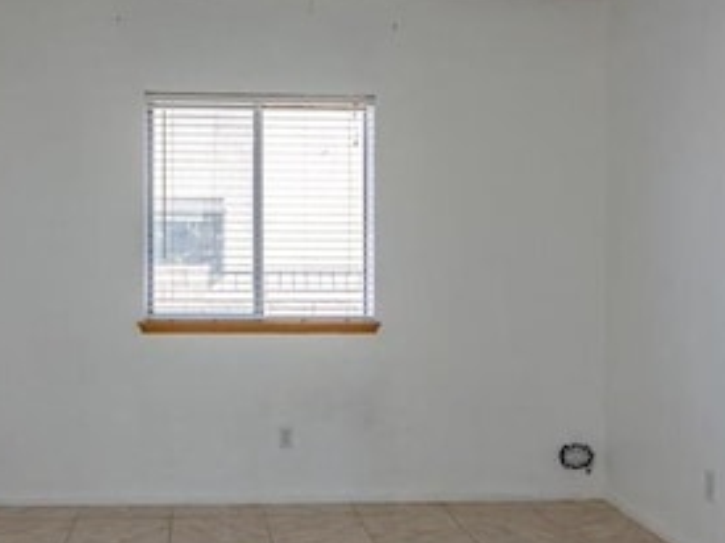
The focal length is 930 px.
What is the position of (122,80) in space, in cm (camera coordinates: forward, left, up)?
(451, 118, 94)

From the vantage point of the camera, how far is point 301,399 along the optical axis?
4654 millimetres

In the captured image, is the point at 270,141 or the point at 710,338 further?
the point at 270,141

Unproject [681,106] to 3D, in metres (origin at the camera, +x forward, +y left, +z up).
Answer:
(4.01, -1.37, 0.72)

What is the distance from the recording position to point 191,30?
14.8ft

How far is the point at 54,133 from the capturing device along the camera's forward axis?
449 centimetres

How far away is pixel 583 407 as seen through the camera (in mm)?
4850

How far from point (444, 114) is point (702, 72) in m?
1.31

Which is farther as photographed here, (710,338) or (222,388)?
(222,388)

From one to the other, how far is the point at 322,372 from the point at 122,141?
151cm

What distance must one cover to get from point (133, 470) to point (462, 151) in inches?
89.3

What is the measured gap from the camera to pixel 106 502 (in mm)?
4577

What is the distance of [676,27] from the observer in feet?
13.3

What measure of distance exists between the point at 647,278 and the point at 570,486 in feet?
3.87

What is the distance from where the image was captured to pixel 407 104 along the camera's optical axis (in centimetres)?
467

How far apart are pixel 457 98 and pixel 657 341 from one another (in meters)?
1.52

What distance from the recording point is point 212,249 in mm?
4636

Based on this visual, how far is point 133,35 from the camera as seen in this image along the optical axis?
4504 millimetres

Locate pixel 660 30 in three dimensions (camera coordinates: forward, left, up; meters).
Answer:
(4.18, -1.35, 1.10)

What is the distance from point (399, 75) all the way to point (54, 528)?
2676 millimetres

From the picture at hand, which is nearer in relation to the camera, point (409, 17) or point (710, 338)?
point (710, 338)
